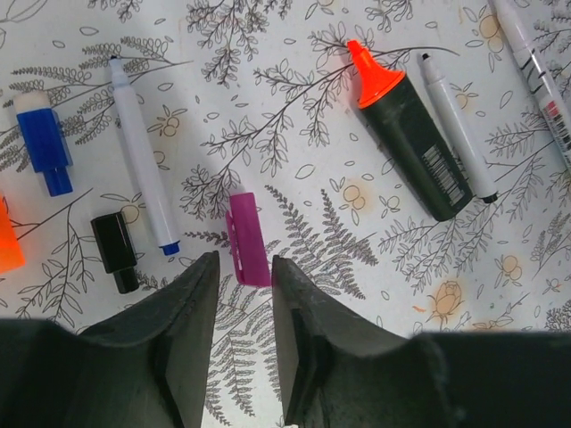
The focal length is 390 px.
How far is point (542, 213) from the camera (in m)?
0.220
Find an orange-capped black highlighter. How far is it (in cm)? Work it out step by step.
Pixel: (392, 107)
Edge pixels: (351, 40), (457, 212)
Size in the image = √((457 - 351)² + (212 - 40)²) = 202 px
Real size ≈ 9.9 cm
Depth = focal length × real size / size in the image = 390 × 9.9 / 202 = 19.1 cm
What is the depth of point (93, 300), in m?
0.167
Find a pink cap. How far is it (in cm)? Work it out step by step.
Pixel: (242, 218)
Edge pixels: (238, 195), (254, 285)
Size in the image = √((254 - 238)² + (285 - 195)²) = 91 px
Real size ≈ 4.1 cm
Depth = focal length × real size / size in the image = 390 × 4.1 / 91 = 17.6 cm
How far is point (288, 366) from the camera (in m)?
0.106
